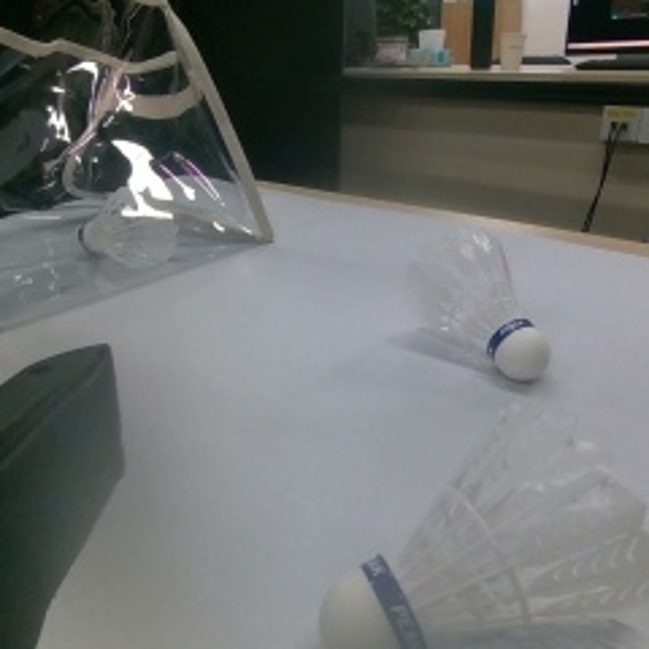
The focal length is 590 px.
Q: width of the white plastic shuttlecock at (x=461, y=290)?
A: 4.5cm.
